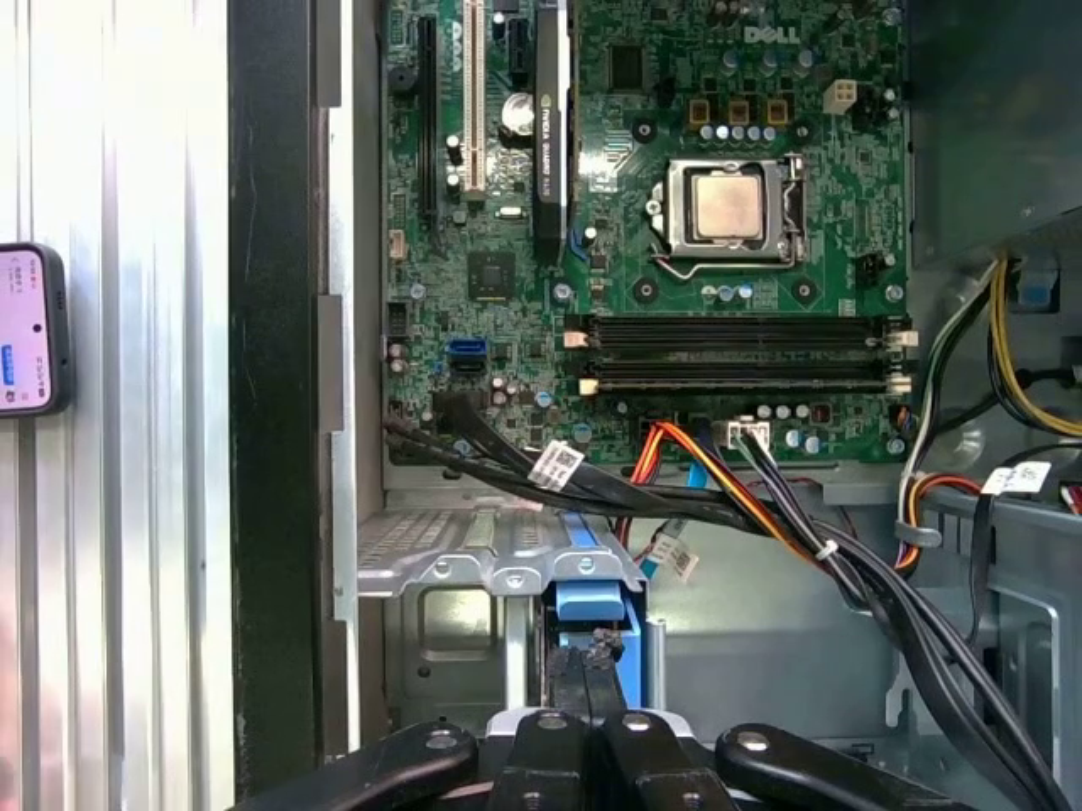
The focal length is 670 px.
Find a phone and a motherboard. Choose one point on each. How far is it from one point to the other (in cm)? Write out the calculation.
Phone: at (36, 353), depth: about 30.4 cm
Motherboard: at (648, 220), depth: about 31.2 cm
Difference in the image plane: about 28.9 cm
Depth difference = 31.2 - 30.4 = 0.8 cm
Straight-line distance = sqrt(difference in the image plane^2 + depth difference^2) = sqrt(28.9^2 + 0.8^2) = 28.9 cm
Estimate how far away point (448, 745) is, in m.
0.103
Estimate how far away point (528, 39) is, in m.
0.304
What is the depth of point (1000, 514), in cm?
25.0
